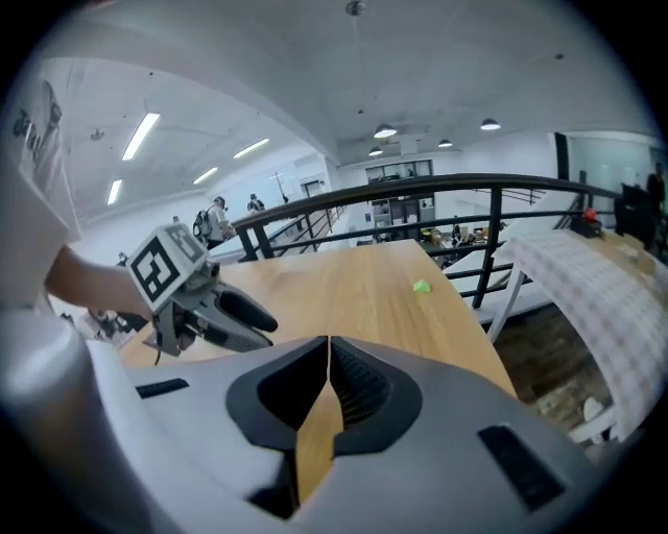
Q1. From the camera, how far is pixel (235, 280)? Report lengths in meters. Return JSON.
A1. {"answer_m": 0.697}

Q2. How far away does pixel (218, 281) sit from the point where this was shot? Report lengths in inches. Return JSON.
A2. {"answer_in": 8.0}

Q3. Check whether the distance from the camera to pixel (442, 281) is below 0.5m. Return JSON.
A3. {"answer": true}

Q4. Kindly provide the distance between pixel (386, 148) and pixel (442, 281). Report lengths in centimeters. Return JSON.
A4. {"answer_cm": 664.1}

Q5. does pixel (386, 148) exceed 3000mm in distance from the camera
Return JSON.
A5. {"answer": true}

